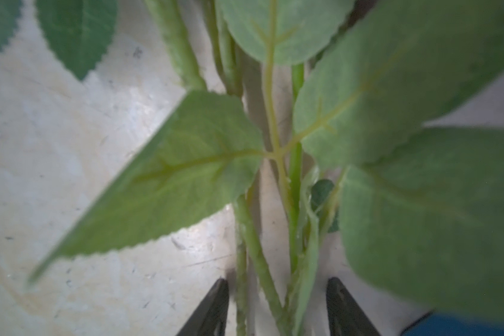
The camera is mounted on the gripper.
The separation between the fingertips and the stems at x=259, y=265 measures 2.0cm.
